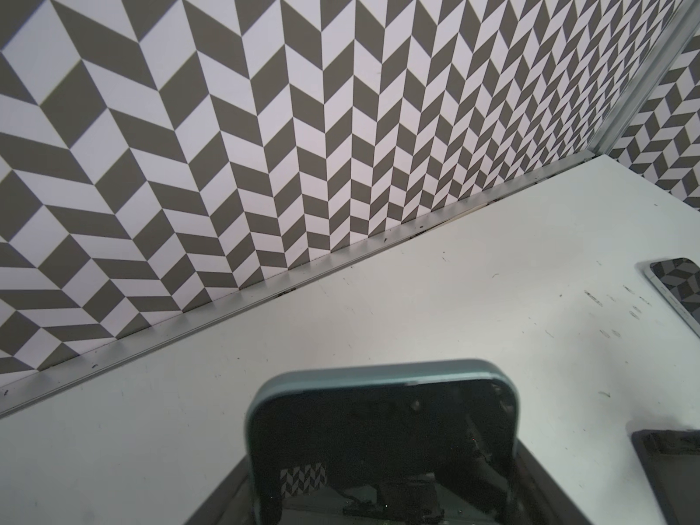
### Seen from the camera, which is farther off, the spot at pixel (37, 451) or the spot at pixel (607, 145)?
The spot at pixel (607, 145).

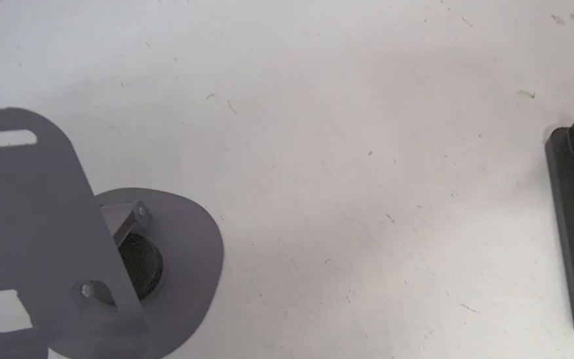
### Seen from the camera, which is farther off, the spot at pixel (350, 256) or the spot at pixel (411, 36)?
The spot at pixel (411, 36).

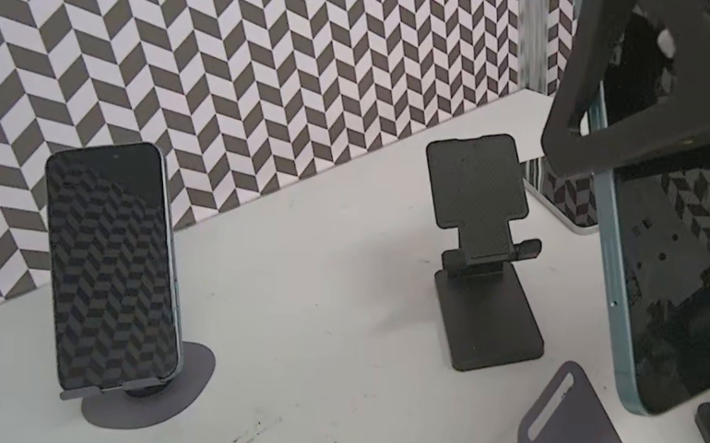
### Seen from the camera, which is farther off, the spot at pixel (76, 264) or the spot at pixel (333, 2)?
The spot at pixel (333, 2).

